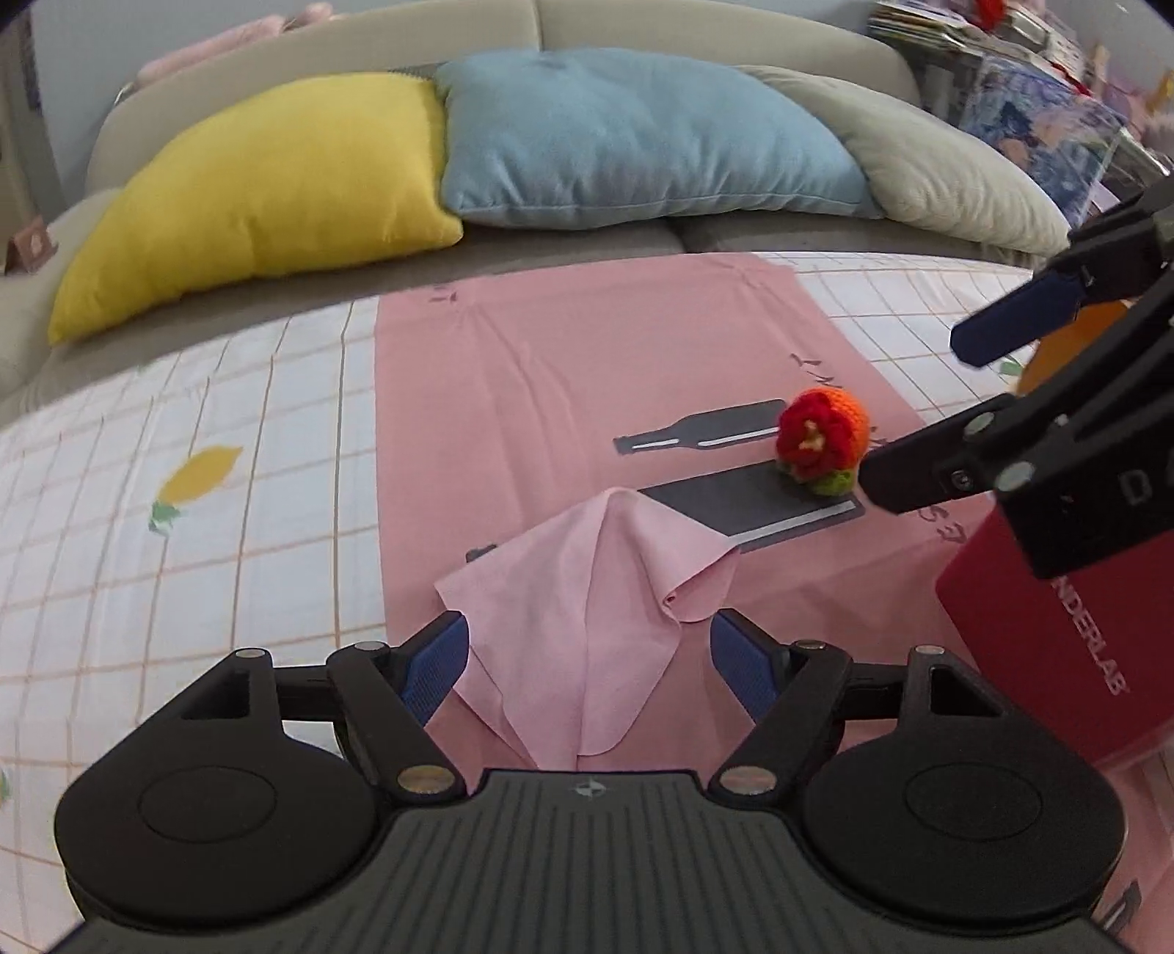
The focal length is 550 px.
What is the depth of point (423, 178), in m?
0.357
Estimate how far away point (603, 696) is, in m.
0.176
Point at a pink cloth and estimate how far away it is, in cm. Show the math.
Location: (577, 610)
Edge pixels: (494, 549), (662, 675)
Size in pixels = √((662 - 494)² + (675 - 549)²) = 210 px
Actual size ≈ 7.8 cm
Depth = focal length · actual size / size in pixels = 550 · 7.8 / 210 = 20.4 cm
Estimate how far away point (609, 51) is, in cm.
50.8
